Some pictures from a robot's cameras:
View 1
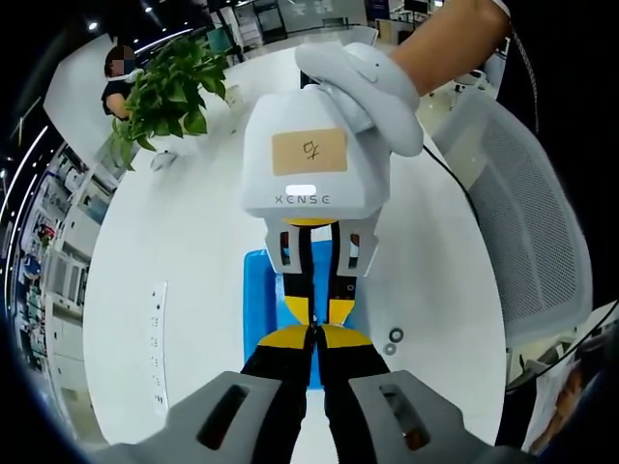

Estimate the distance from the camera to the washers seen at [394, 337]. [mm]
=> Approximately 220 millimeters
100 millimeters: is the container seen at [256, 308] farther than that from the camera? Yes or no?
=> Yes
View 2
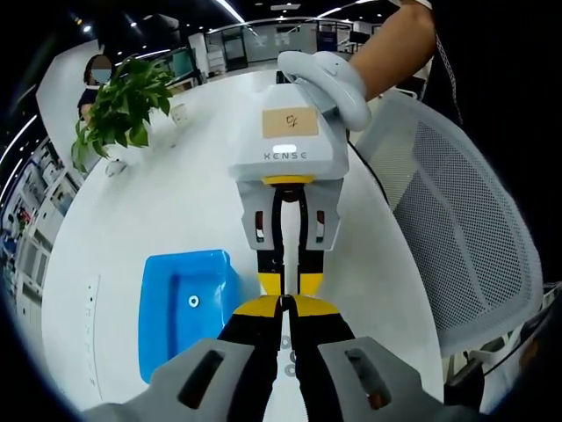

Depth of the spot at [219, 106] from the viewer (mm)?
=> Approximately 652 millimeters
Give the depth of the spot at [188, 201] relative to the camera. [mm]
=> Approximately 318 millimeters
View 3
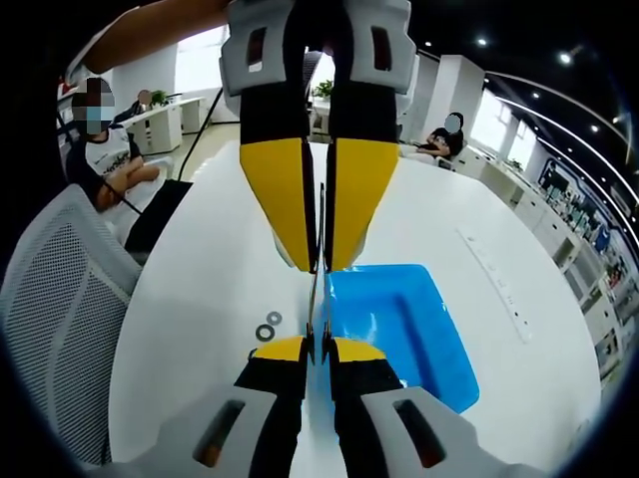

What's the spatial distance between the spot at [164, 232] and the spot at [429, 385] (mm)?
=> Approximately 410 millimeters
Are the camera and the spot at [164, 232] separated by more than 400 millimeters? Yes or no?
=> No
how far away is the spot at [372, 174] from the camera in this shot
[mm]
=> Approximately 64 millimeters
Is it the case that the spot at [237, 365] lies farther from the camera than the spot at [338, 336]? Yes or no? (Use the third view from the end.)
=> Yes
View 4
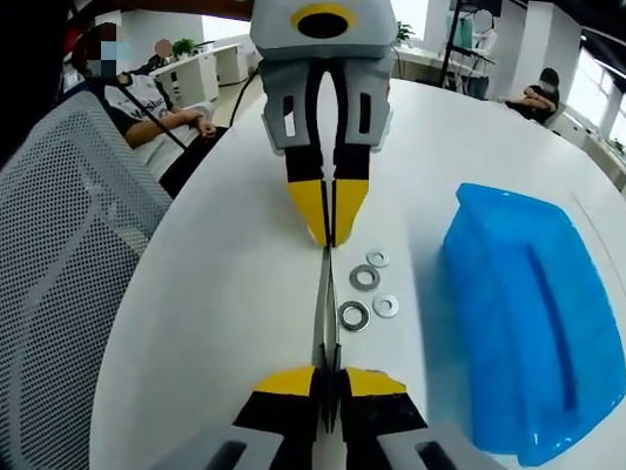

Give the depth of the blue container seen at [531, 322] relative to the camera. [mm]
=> Approximately 120 millimeters
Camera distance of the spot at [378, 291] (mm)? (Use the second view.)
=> Approximately 194 millimeters
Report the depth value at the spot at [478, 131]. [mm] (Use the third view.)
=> Approximately 3158 millimeters
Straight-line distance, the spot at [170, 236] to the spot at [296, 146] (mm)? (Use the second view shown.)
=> Approximately 288 millimeters
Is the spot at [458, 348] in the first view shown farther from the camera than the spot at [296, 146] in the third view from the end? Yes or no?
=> Yes
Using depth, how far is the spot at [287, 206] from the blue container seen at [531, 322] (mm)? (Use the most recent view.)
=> Approximately 216 millimeters
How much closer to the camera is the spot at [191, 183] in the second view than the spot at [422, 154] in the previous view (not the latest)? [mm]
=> 1513 millimeters
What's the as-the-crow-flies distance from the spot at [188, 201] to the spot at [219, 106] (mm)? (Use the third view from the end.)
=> Approximately 542 millimeters
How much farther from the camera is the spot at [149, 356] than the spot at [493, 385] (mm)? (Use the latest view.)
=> Approximately 39 millimeters
